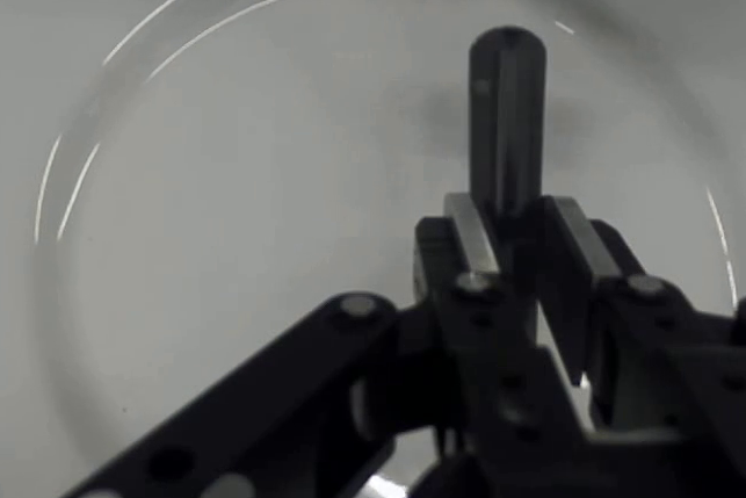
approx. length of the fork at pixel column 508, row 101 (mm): 39
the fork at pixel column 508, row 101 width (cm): 1.5
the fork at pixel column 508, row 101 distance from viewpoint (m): 0.164
